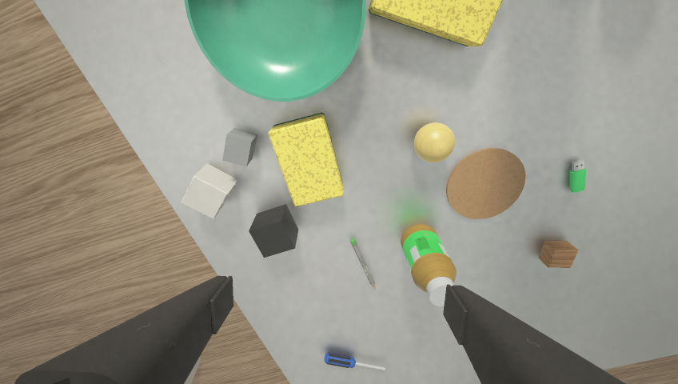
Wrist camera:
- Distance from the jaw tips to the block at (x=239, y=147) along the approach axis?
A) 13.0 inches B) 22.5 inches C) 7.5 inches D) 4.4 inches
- C
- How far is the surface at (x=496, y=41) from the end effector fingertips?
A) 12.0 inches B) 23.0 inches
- A
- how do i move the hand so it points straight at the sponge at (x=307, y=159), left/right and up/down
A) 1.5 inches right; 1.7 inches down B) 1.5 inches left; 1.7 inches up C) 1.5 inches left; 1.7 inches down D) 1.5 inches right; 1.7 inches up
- B
